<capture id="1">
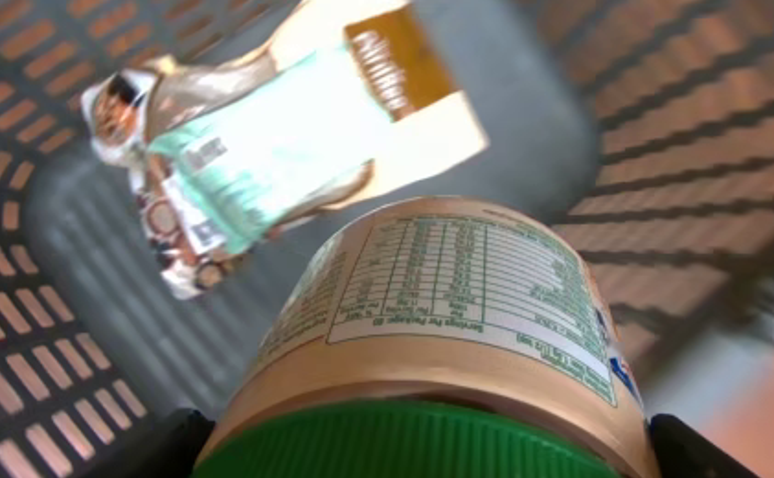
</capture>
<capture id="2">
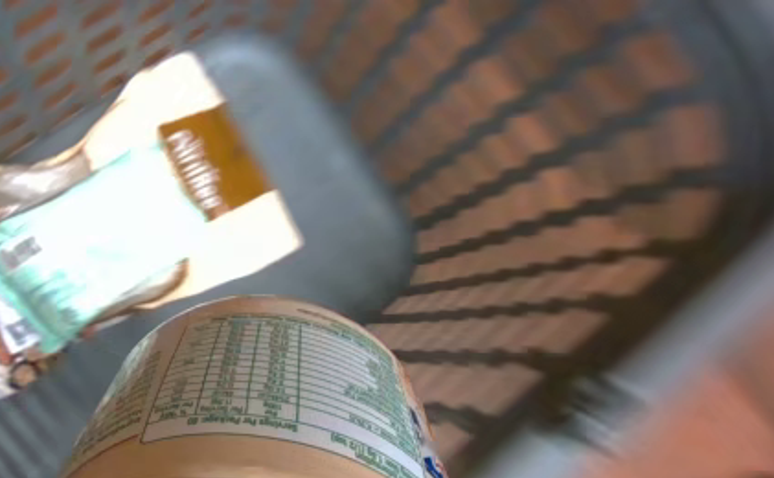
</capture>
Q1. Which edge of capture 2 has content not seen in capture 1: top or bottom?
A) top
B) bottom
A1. A)

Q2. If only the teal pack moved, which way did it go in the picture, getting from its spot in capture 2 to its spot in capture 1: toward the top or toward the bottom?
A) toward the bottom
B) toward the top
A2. B)

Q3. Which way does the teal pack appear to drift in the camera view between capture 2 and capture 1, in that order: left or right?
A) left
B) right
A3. B)

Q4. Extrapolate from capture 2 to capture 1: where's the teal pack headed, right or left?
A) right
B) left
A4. A)

